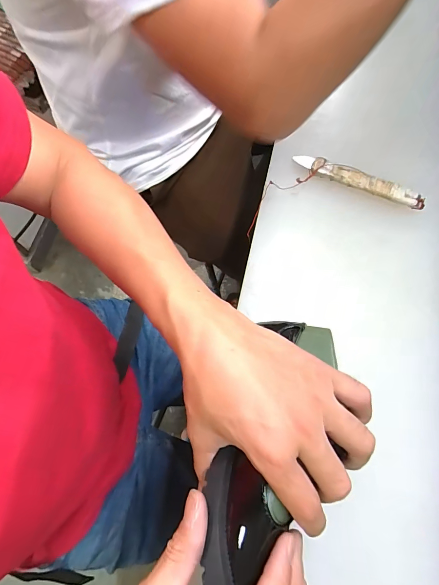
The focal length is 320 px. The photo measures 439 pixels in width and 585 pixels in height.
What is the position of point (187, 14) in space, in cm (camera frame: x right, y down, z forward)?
(-2.5, -21.8, 24.8)

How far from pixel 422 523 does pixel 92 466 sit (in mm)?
320

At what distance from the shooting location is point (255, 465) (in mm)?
201

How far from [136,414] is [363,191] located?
1.407 feet

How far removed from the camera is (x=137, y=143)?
542mm

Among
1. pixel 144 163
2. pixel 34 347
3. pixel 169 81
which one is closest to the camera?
pixel 34 347

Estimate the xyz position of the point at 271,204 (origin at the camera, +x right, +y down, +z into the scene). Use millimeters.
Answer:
(69, -117, 421)

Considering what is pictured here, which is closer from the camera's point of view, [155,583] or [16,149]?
[155,583]

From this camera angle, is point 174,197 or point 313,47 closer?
point 313,47

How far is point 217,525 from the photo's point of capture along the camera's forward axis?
213 millimetres

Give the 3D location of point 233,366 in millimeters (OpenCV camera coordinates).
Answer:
(9, 51, 215)

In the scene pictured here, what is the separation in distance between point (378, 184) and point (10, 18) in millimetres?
514

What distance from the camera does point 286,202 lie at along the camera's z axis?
41.7 cm

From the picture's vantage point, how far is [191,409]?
0.227 m

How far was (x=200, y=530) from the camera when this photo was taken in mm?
204

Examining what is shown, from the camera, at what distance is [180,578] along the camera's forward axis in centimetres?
19.8

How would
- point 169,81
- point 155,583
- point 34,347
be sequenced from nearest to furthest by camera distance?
1. point 155,583
2. point 34,347
3. point 169,81

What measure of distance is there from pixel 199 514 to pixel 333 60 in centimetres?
37.5

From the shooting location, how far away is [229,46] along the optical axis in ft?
0.892

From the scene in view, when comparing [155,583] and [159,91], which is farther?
[159,91]

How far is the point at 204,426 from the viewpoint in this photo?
0.737 ft

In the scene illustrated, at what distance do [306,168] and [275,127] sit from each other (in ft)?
0.347
